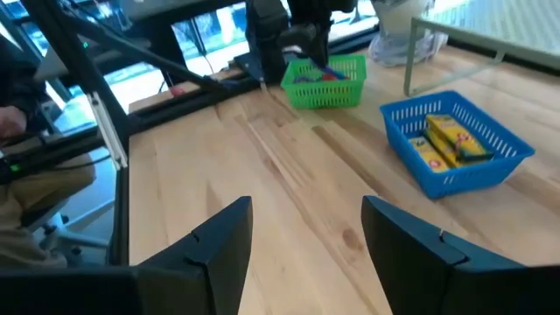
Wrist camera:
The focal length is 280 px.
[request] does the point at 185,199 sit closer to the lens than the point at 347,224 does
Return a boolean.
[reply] False
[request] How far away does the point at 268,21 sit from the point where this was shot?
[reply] 57.8 centimetres.
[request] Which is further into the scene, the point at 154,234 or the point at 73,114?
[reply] The point at 73,114.
